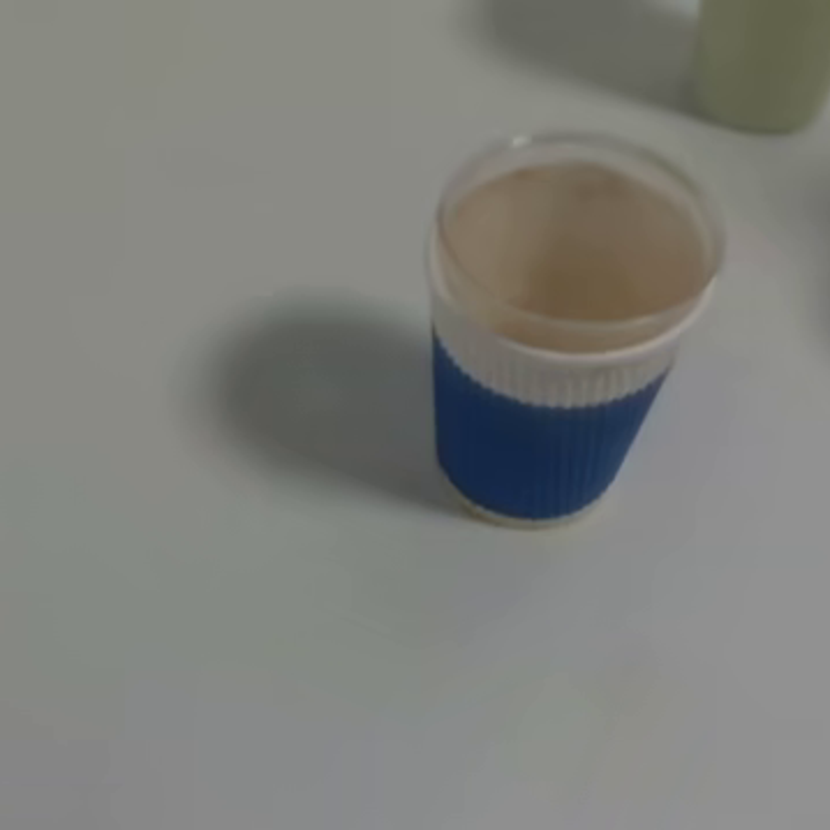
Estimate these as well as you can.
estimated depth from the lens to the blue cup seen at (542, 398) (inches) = 9
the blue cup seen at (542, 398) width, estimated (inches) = 2
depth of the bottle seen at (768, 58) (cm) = 31
